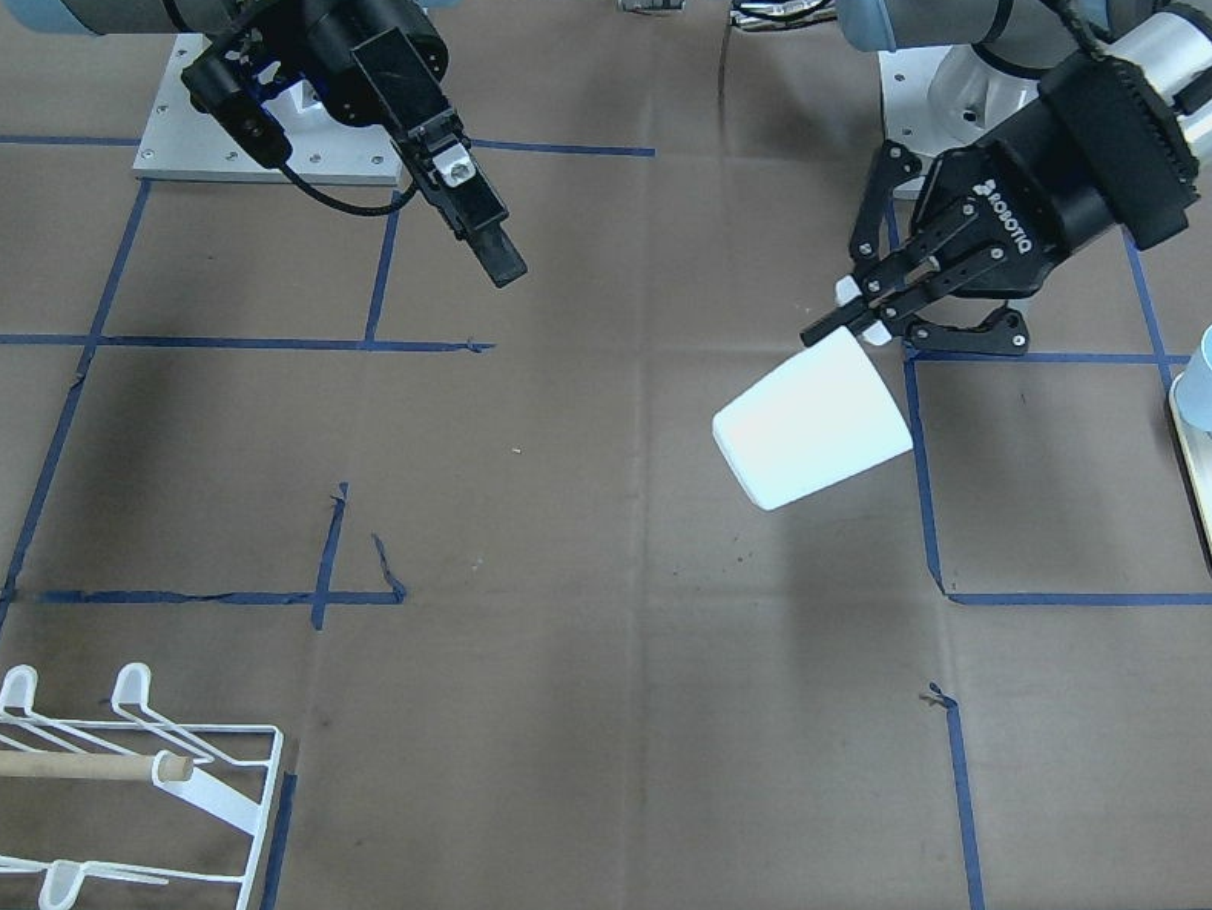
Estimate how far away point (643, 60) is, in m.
1.150
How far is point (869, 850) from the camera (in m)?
0.768
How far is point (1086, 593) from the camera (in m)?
0.876
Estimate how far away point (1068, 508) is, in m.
0.910
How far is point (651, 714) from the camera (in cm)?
80.6
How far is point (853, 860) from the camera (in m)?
0.766
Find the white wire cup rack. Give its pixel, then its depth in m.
(194, 847), 0.745 m
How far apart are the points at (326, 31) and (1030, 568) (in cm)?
64.9
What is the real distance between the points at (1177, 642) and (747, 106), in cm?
67.0
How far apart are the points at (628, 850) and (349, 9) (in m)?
0.569
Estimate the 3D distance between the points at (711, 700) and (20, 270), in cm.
74.9
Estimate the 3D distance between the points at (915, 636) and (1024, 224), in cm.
41.4
